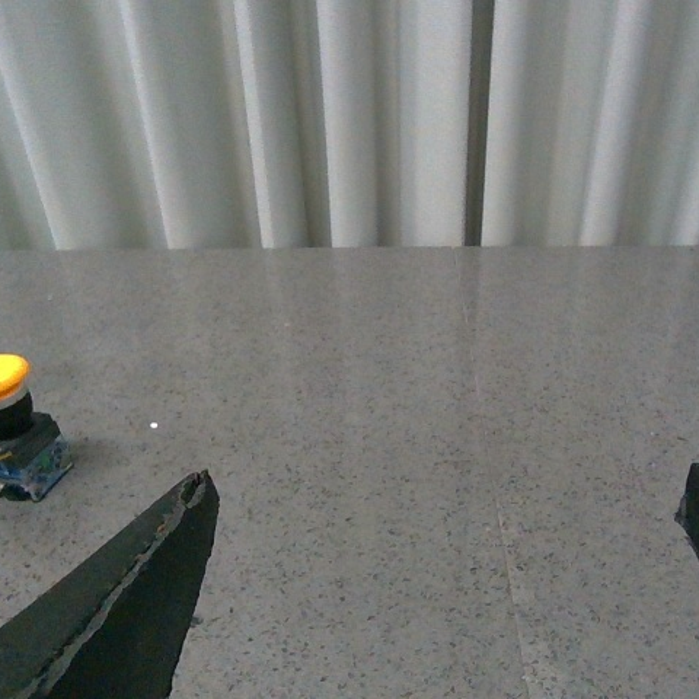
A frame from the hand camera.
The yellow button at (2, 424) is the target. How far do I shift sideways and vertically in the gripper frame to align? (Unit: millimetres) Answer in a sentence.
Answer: The sideways and vertical offset from the gripper's axis to the yellow button at (2, 424) is 205 mm left and 107 mm down.
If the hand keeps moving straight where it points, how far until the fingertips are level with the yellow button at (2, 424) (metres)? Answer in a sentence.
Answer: Along where the gripper points, the separation between its tips and the yellow button at (2, 424) is 0.160 m.
